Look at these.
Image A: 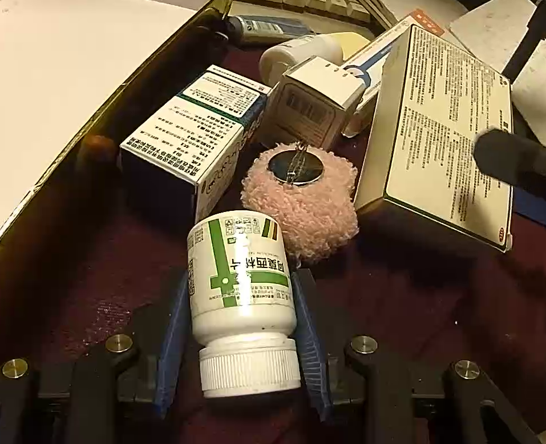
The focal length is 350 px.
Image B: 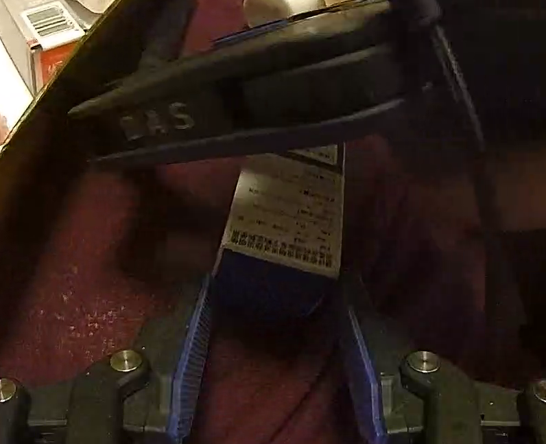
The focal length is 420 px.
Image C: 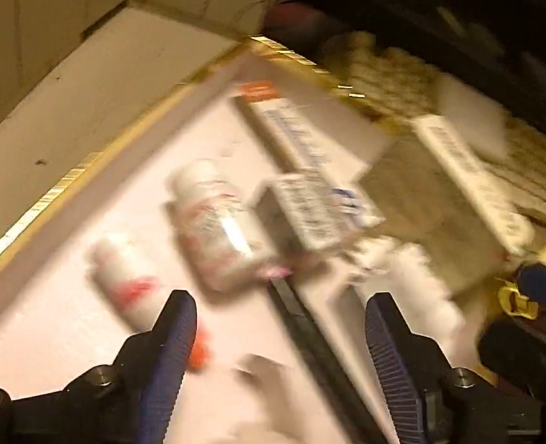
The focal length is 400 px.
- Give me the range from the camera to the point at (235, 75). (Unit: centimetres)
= 25.9
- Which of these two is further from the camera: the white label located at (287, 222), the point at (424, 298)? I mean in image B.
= point at (424, 298)
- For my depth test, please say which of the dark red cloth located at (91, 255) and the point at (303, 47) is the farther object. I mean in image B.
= dark red cloth located at (91, 255)
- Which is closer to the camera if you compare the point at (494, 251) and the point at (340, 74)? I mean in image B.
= point at (340, 74)
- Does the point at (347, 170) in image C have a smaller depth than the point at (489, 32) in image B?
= No.
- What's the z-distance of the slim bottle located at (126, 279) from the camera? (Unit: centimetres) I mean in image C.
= 16.0
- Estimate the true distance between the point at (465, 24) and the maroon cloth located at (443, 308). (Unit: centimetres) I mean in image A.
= 32.8
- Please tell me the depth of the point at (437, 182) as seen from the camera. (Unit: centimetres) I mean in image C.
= 20.4
